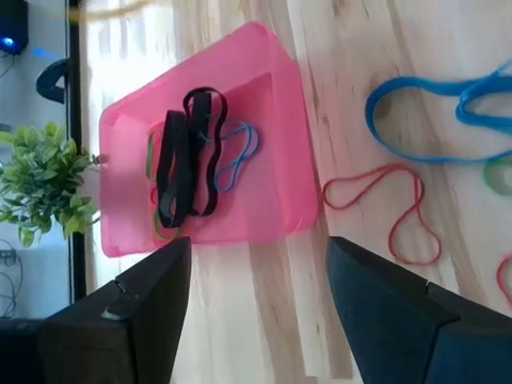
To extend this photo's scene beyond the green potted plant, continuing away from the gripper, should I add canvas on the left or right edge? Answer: left
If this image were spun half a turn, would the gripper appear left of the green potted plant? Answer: yes
